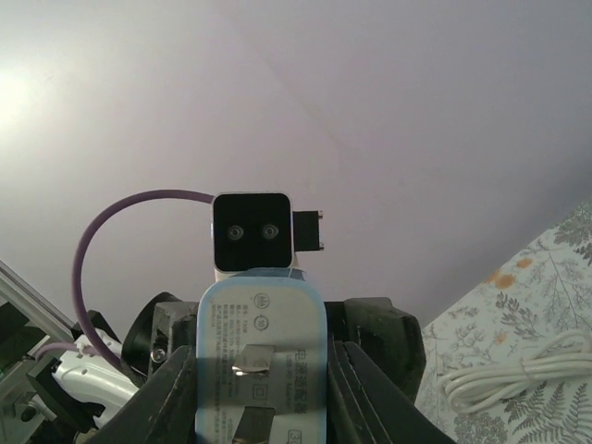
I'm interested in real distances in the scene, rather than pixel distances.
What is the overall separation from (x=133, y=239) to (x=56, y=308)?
20.0 cm

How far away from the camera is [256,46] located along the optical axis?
596 mm

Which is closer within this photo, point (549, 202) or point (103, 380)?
point (103, 380)

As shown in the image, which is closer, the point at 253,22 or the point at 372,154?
the point at 253,22

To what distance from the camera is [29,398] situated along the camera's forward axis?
75.7 cm

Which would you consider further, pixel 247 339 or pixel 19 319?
pixel 19 319

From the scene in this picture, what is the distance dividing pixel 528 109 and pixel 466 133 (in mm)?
98

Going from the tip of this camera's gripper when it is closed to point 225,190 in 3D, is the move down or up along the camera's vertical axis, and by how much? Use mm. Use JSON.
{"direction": "up", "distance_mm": 87}

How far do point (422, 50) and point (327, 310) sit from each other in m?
0.545

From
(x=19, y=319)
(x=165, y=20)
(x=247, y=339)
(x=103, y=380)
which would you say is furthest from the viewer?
(x=19, y=319)

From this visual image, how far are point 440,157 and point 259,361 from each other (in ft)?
2.066

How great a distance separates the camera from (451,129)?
2.110 ft

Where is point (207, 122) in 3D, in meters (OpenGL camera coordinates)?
(-0.140, 0.157, -0.618)

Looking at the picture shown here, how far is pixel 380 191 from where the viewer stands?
2.167 ft

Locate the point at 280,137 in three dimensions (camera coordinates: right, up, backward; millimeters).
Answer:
(-26, 134, -630)

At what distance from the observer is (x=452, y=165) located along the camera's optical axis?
657 mm

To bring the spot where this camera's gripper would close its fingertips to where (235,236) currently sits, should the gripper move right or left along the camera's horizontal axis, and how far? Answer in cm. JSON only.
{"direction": "left", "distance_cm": 2.6}

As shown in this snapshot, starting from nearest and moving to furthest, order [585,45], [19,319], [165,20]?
[165,20]
[585,45]
[19,319]

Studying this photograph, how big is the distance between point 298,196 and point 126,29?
1.208 ft

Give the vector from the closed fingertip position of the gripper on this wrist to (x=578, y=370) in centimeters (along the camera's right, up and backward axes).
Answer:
(29.1, -11.6, -33.0)

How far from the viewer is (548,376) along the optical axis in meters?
0.436

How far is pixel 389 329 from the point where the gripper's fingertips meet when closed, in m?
0.060

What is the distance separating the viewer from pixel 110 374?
366 mm

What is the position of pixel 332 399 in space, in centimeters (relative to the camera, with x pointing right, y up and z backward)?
(0.7, -3.6, -8.1)

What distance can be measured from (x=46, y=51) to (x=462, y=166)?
2.218 ft

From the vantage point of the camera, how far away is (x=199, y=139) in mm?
623

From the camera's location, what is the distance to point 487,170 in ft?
2.174
